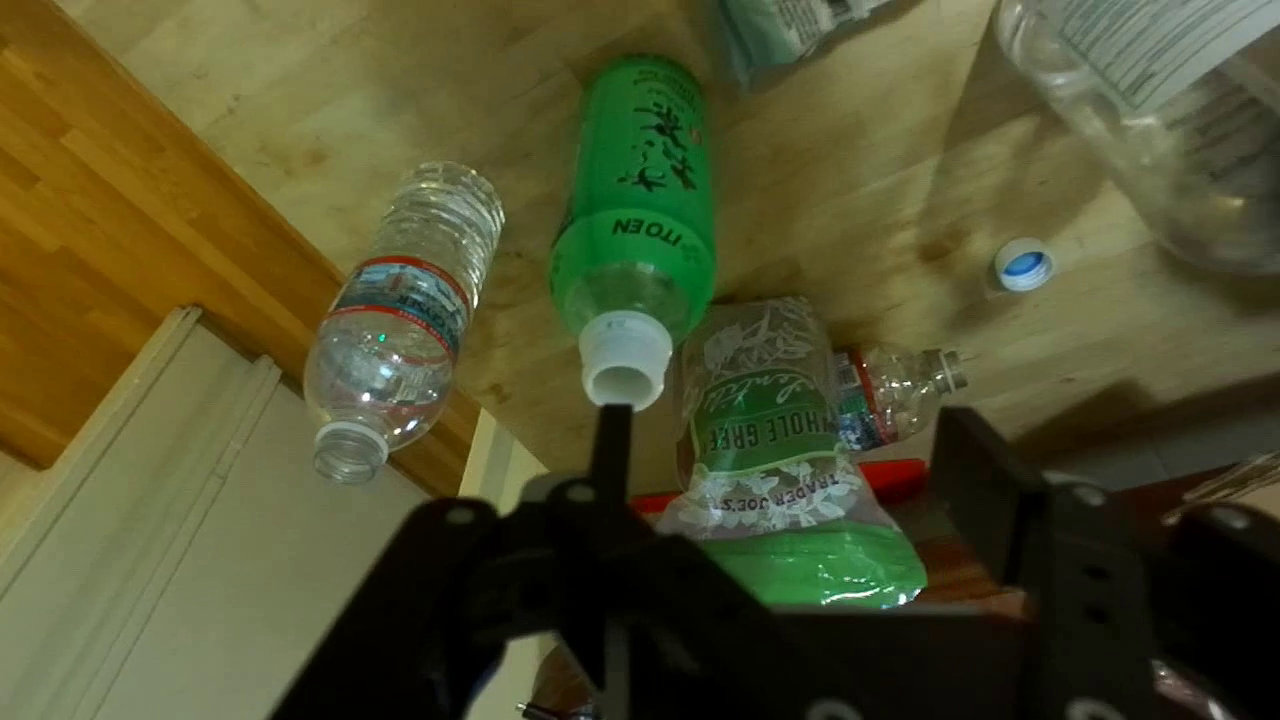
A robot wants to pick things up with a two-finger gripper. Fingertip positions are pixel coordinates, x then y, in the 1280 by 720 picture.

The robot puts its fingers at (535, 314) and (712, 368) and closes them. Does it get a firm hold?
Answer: Yes

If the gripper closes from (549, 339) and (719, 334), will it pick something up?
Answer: Yes

